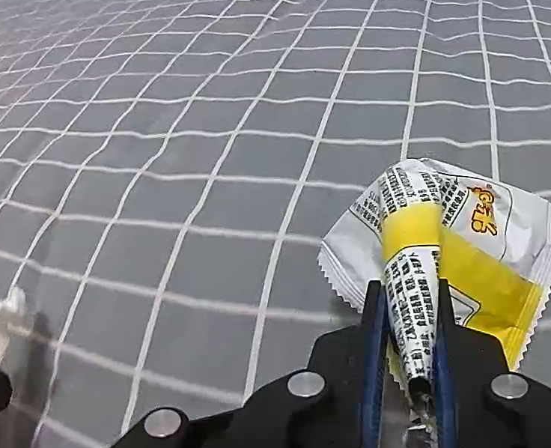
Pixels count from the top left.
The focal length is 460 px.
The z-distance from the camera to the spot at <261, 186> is 23.7 cm.
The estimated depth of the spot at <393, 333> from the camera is 10.1 cm.
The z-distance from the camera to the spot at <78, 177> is 27.6 cm.
